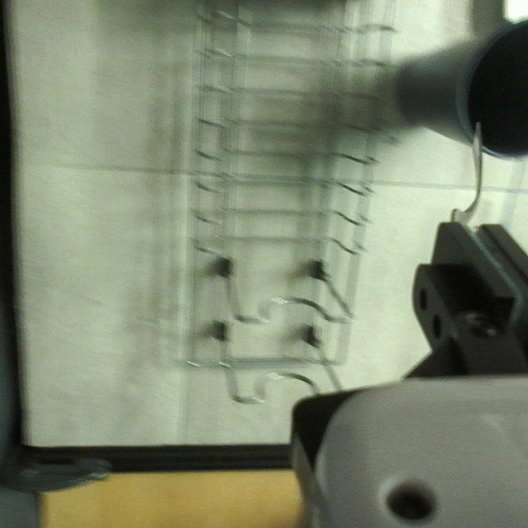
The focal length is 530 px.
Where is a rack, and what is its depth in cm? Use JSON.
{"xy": [293, 55], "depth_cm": 45.8}
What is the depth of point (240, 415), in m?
0.565
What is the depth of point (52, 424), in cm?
54.1
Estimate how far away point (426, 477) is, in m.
0.068
